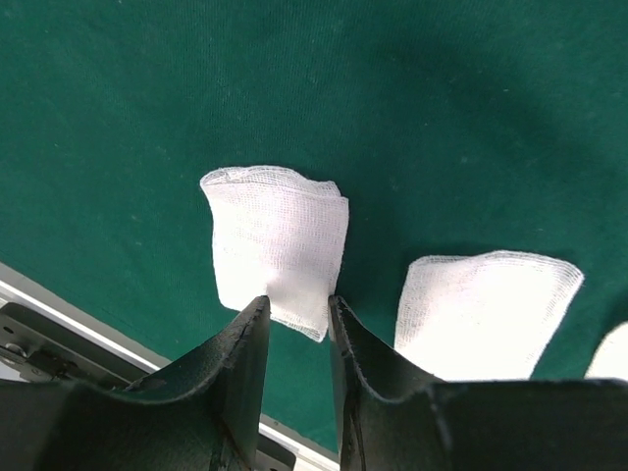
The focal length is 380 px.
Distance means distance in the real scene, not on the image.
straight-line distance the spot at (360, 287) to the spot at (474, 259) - 1.6 inches.
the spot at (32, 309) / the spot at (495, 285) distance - 9.5 inches.
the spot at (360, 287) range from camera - 5.4 inches.
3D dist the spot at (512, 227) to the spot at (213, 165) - 3.7 inches.
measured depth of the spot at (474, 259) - 4.6 inches.
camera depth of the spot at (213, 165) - 4.8 inches.
